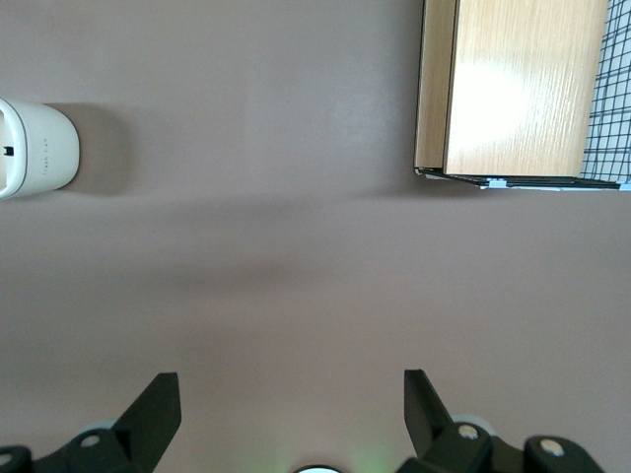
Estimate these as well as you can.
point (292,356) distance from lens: 654 mm
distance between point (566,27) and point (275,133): 379 mm
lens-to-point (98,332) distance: 646 mm
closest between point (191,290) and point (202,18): point (202,18)
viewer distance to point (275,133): 577 mm
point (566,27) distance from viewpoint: 399 mm
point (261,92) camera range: 564 mm
